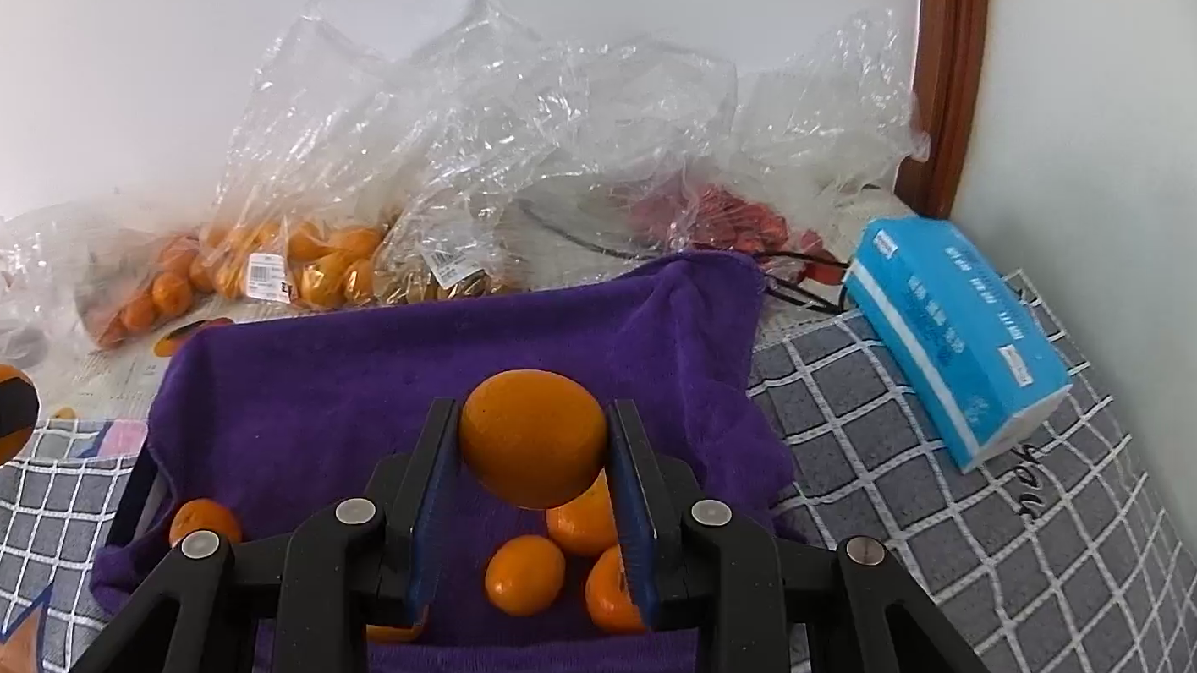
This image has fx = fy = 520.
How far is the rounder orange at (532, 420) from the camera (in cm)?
11.2
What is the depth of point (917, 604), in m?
0.049
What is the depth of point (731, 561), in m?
0.064
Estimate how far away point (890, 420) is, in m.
0.224
